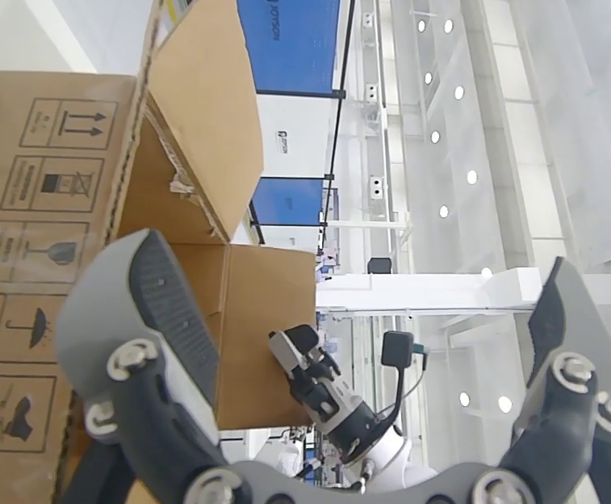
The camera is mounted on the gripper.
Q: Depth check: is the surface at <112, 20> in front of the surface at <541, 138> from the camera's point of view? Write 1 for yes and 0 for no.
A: 1
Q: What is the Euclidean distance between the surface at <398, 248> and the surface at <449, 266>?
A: about 3.2ft
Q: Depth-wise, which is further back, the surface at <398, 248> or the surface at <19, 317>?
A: the surface at <398, 248>
